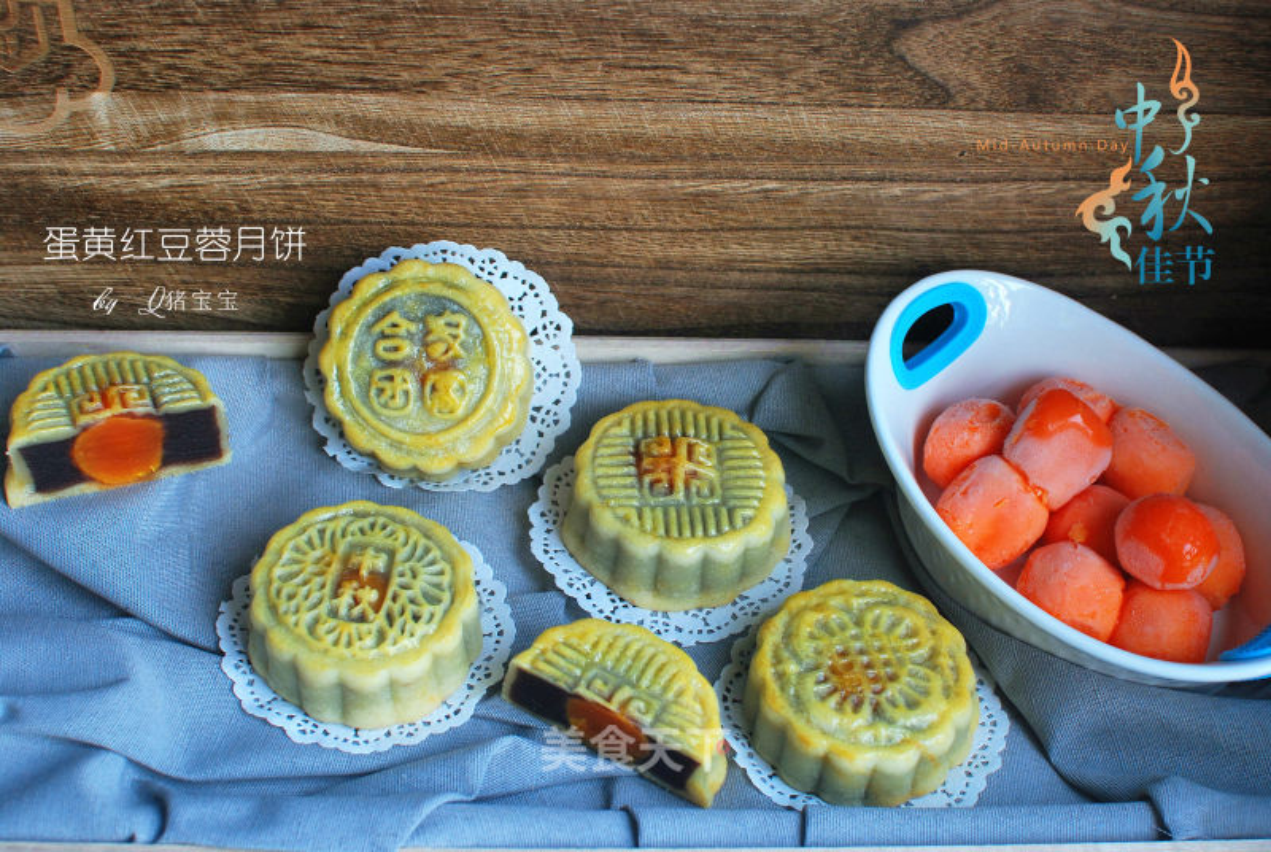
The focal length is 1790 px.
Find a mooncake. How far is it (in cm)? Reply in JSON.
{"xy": [861, 693], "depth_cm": 48.9}
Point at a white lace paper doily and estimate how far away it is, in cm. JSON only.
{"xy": [369, 736], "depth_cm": 50.2}
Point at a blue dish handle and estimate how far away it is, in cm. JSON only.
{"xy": [946, 340], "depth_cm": 56.5}
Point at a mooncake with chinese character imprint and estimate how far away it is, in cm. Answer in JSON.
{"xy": [364, 614], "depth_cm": 50.2}
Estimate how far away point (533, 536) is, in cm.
55.1
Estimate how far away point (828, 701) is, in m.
0.488
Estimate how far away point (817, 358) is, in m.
0.602
